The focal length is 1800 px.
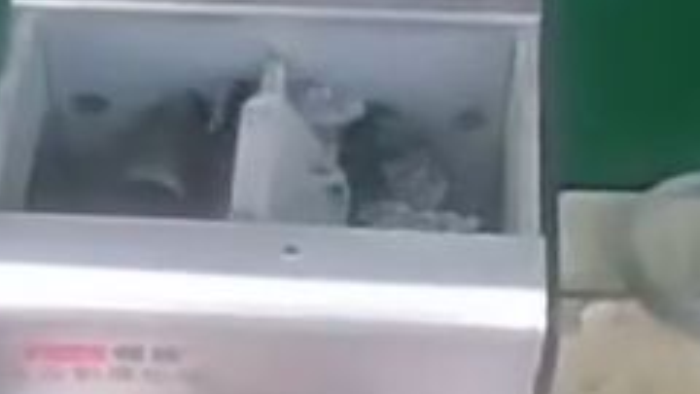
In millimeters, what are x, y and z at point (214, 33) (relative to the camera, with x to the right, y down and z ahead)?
(-31, -37, 411)

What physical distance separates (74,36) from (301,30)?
0.05 metres

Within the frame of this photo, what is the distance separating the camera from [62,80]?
42.4cm

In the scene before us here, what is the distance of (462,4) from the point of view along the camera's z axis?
1.328 ft

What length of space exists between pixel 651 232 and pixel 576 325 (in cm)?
3.9

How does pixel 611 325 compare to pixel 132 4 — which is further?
pixel 611 325

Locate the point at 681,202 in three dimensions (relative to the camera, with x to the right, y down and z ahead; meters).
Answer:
(0.099, 0.002, 0.539)

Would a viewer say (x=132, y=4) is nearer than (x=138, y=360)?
No

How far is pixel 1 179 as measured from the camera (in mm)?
385

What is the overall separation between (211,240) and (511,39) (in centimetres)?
9.0

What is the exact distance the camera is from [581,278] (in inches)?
20.80

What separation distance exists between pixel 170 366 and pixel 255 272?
0.094ft

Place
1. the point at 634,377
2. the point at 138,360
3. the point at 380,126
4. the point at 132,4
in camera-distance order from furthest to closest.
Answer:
1. the point at 634,377
2. the point at 380,126
3. the point at 132,4
4. the point at 138,360

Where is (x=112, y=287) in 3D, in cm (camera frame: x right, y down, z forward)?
(-4.7, 1.8, 35.6)

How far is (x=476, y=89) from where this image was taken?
0.41 m

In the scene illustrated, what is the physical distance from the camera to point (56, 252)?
35.8 centimetres

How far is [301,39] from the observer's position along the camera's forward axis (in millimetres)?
412

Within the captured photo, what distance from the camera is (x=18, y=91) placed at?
397mm

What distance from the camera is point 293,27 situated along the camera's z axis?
411 mm

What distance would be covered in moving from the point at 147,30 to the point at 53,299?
80 mm

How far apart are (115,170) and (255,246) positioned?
3.92 inches

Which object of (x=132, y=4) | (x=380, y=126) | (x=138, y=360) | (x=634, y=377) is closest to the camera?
(x=138, y=360)
